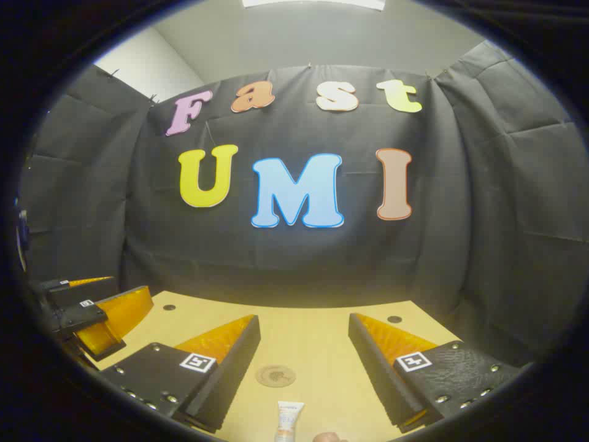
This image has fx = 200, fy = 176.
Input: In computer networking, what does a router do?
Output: A router forwards data packets between different networks.
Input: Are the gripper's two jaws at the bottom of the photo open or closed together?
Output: The gripper's two jaws are open, with a wide gap between them.
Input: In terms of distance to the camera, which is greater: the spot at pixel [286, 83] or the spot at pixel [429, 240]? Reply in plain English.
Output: Probably the spot at pixel [286, 83].
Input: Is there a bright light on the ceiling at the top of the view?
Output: Yes, there is a bright light on the ceiling.
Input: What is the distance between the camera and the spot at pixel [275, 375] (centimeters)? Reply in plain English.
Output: That's 29.5 cm.
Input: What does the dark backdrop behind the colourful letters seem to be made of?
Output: Black fabric
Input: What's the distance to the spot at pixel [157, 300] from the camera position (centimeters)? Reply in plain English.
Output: About 58.8 cm from the camera.
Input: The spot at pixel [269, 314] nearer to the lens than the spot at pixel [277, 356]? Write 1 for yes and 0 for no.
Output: 0
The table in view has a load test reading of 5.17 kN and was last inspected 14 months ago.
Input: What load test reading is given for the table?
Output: The load test reading given for the table is 5.17 kN.
